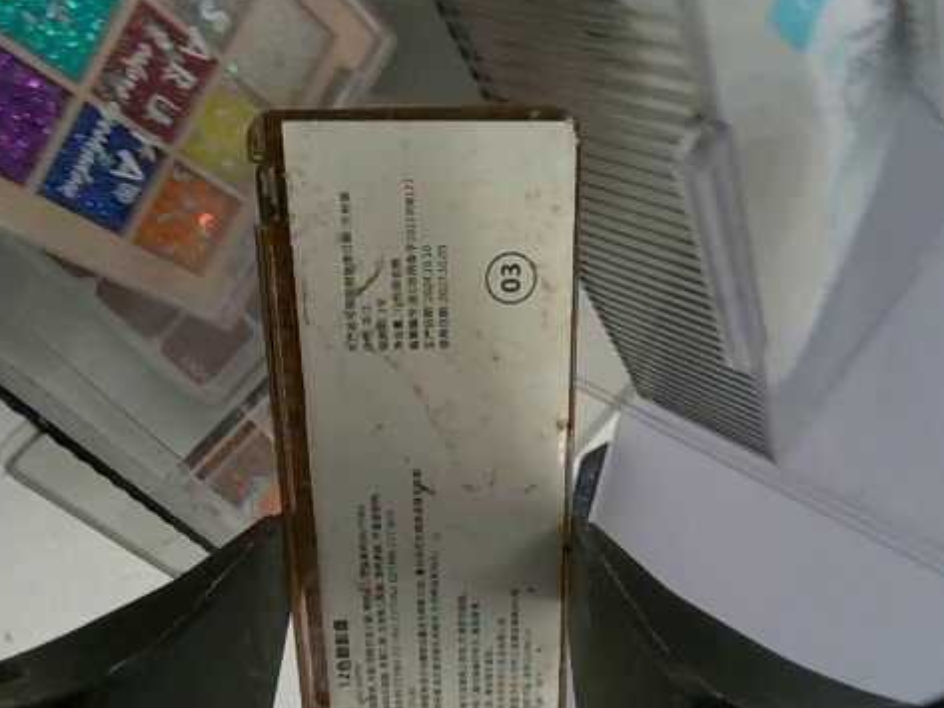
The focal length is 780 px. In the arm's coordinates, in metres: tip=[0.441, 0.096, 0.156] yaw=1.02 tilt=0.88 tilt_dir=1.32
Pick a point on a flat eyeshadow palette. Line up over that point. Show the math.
Flat eyeshadow palette: pixel (424, 439)
Going straight down, the gripper lands at: (428, 535)
Error right in the image ≈ -0.002 m
Error up in the image ≈ 0.025 m
Image right, in the arm's axes = (cos(yaw), sin(yaw)) = (cos(1.02), sin(1.02)) = (0.523, 0.852)
Image up, in the arm's axes = (-sin(yaw), cos(yaw)) = (-0.852, 0.523)
Move = error right × image right + error up × image up = -0.002 × (0.523, 0.852) + 0.025 × (-0.852, 0.523) = (-0.022, 0.011) m
Target = tip + move = (0.441, 0.096) + (-0.022, 0.011) = (0.419, 0.107) m
Distance to move = √((-0.022)² + 0.011²) = 0.025 m
Lined up before the move (within 0.02 m)? 0.025 ≥ 0.02, so no
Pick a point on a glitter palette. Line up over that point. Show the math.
Glitter palette: pixel (124, 98)
Going straight down, the gripper lands at: (428, 535)
Error right in the image ≈ -0.009 m
Error up in the image ≈ 0.071 m
Image right, in the arm's axes = (cos(yaw), sin(yaw)) = (cos(1.02), sin(1.02)) = (0.523, 0.852)
Image up, in the arm's axes = (-sin(yaw), cos(yaw)) = (-0.852, 0.523)
Move = error right × image right + error up × image up = -0.009 × (0.523, 0.852) + 0.071 × (-0.852, 0.523) = (-0.065, 0.029) m
Target = tip + move = (0.441, 0.096) + (-0.065, 0.029) = (0.376, 0.125) m
Distance to move = √((-0.065)² + 0.029²) = 0.071 m
Lined up before the move (within 0.02 m)? 0.071 ≥ 0.02, so no
